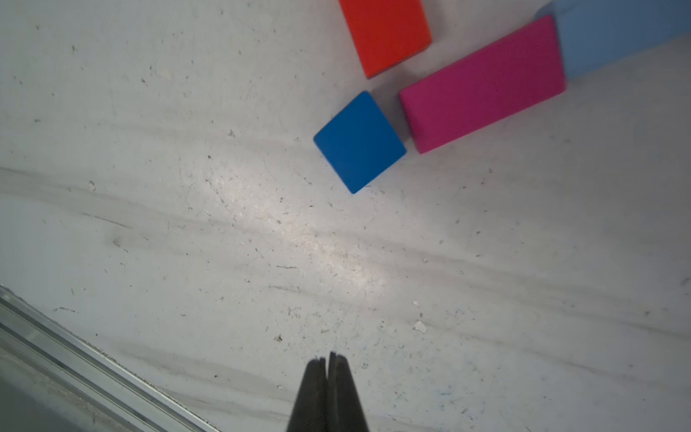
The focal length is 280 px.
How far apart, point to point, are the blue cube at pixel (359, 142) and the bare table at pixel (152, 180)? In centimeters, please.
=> ~13.6 centimeters
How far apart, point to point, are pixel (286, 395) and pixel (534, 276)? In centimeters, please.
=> ~18.2 centimeters
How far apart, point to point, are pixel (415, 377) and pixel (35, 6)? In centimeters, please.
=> ~30.7 centimeters
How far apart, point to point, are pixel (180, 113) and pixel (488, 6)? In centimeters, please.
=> ~16.3 centimeters
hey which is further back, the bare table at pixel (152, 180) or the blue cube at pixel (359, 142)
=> the bare table
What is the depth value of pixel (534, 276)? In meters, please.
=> ~0.162 meters
